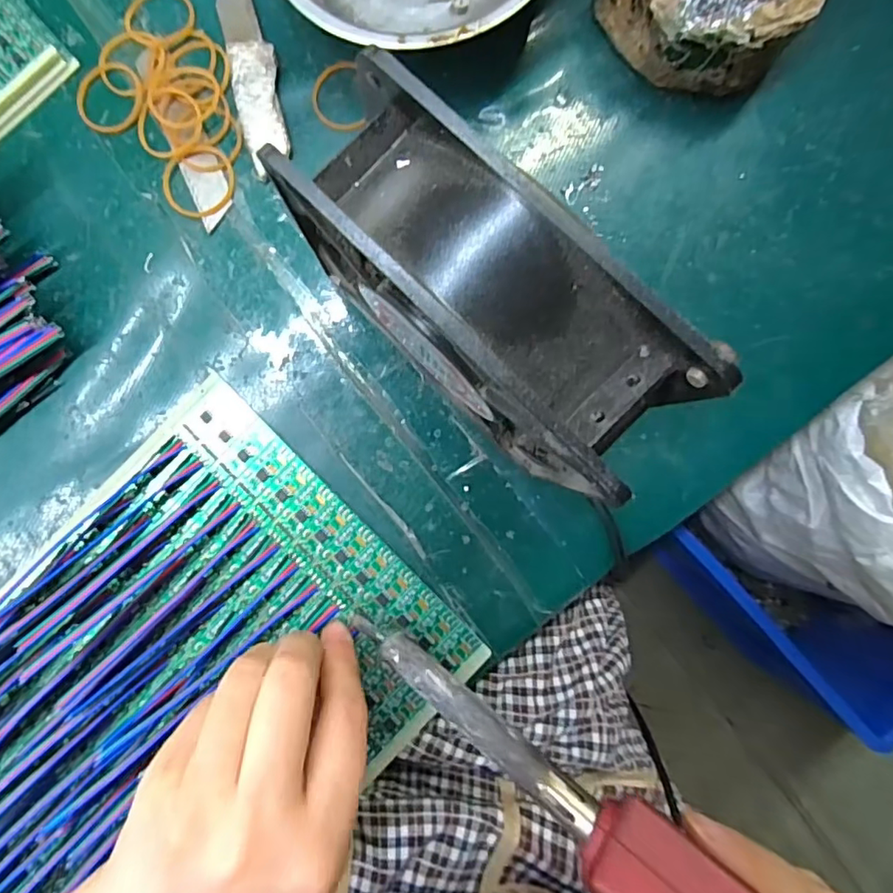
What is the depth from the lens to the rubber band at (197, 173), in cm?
25.7
